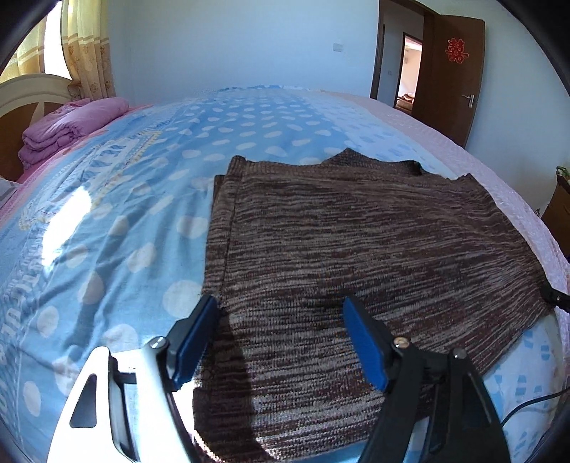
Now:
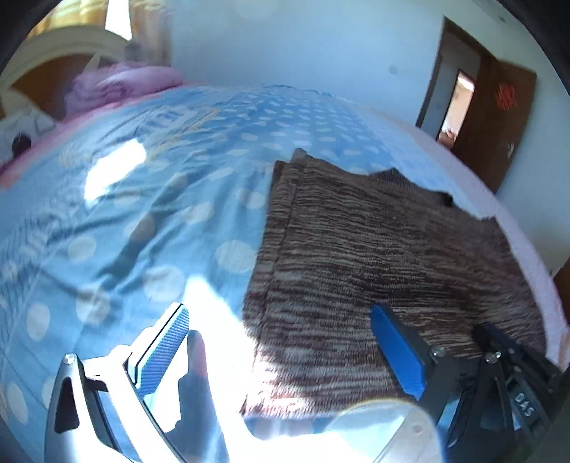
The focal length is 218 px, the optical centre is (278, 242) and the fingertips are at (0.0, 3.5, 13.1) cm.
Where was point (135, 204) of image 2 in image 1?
[84, 263]
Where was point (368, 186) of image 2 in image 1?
[319, 176]
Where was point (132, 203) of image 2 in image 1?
[81, 262]
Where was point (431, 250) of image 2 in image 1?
[404, 233]
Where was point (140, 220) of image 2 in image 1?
[89, 281]
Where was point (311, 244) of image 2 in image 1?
[255, 270]
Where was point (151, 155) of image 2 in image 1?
[96, 201]
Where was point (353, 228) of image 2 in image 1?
[304, 233]
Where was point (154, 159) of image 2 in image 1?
[98, 205]
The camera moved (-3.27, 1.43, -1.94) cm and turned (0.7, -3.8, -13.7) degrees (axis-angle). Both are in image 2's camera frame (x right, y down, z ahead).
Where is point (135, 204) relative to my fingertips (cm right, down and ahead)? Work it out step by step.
Match in image 1: (84, 263)
Lens distortion: too large to triangulate
Depth ≈ 16.7 cm
Right of the camera ≈ -13.2 cm
Down from the camera ≈ -3.5 cm
From the fingertips = (right, down, depth) − fingertips = (-13.2, -3.5, 16.7) − (0.0, 3.5, 13.1) = (-13.2, -7.0, 3.6) cm
Between the fingers? no
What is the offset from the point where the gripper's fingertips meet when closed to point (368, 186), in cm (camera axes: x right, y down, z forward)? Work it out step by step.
Match in image 1: (319, 176)
Lens distortion: too large to triangulate
Depth ≈ 22.6 cm
Right of the camera ≈ 10.2 cm
Down from the camera ≈ -6.4 cm
From the fingertips = (right, down, depth) − fingertips = (10.2, -6.4, 22.6) − (0.0, 3.5, 13.1) = (10.2, -9.9, 9.5) cm
Between the fingers? no
